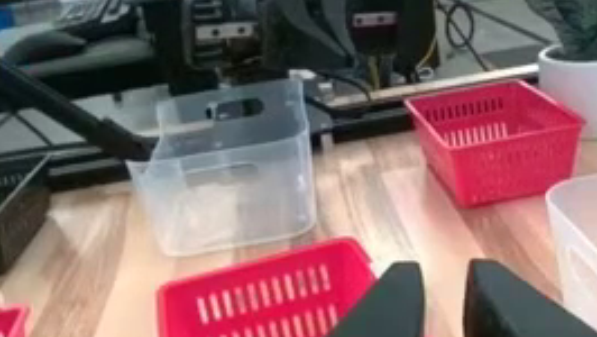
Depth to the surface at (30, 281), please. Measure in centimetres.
Approximately 58.6 cm

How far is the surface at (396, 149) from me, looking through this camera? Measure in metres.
Approximately 0.724 m

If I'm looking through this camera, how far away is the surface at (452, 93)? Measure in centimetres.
Approximately 66.7 cm

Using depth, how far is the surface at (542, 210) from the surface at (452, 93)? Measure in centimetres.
Approximately 17.1 cm

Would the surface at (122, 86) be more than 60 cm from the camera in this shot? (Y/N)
Y

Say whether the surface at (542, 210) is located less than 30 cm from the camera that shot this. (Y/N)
N

